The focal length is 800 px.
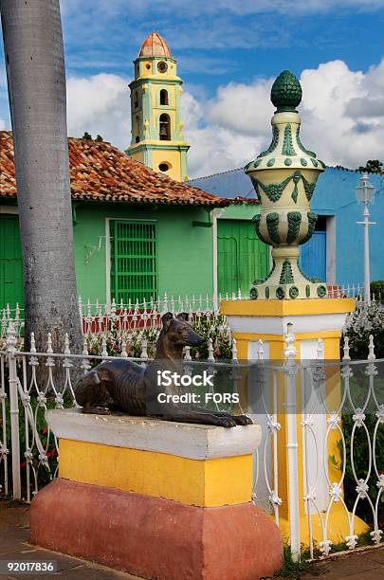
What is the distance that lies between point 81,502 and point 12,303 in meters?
9.04

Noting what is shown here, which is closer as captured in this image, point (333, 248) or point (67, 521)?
point (67, 521)

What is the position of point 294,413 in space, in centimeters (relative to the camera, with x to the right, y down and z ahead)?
(56, 68, 436)

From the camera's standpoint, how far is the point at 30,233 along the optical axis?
719cm

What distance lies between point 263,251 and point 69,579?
42.3 ft

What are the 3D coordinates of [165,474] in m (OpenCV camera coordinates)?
(-0.13, 0.93, 4.01)

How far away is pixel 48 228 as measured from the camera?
23.5ft

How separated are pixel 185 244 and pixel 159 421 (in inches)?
439

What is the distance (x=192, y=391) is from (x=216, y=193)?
17.0 m

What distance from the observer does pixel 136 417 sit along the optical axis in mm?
4293

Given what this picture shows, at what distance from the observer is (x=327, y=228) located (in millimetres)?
19750

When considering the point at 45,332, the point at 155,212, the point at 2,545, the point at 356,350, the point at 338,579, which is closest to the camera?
the point at 338,579

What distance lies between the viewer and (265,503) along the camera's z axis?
192 inches

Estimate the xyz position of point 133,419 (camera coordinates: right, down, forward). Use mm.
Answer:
(-312, 686, 4223)

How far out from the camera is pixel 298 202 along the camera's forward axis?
15.9 ft

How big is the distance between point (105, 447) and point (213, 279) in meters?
11.2

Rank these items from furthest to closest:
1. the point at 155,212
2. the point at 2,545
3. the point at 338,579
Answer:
1. the point at 155,212
2. the point at 2,545
3. the point at 338,579

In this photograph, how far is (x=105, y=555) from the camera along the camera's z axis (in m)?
4.21

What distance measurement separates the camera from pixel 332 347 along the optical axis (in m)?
4.91

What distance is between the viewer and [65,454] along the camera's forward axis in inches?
181

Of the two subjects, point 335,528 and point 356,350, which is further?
point 356,350

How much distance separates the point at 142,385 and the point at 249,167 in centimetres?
158
